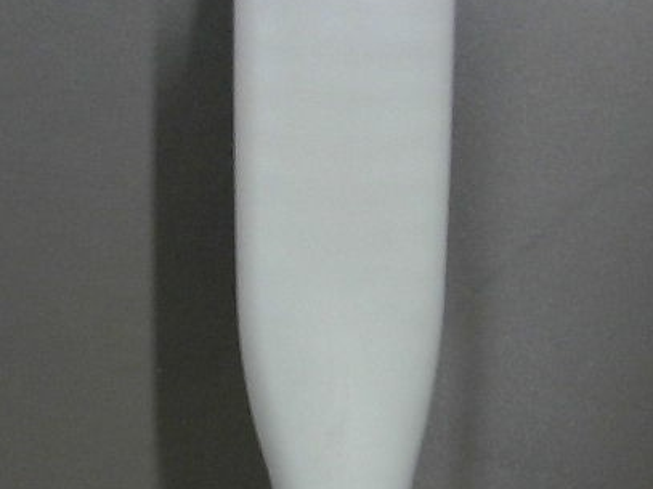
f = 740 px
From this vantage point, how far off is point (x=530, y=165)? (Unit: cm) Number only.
21.2

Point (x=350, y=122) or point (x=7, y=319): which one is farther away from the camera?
point (x=7, y=319)

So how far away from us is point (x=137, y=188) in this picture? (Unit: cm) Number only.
20.3

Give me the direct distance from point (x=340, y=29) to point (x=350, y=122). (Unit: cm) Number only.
1.5

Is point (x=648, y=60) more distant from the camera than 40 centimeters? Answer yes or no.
No

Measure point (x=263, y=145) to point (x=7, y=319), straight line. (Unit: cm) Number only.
11.9

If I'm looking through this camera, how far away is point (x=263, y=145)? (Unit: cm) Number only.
12.2

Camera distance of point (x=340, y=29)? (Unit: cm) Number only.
12.1

